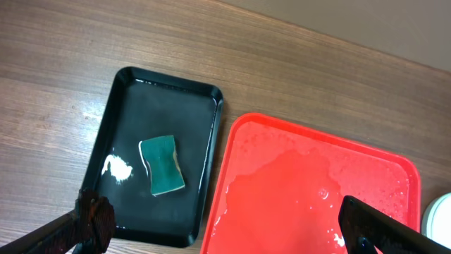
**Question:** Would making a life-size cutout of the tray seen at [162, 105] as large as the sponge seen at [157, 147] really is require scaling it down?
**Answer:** Yes

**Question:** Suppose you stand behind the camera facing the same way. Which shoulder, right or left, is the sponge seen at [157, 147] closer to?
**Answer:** Left

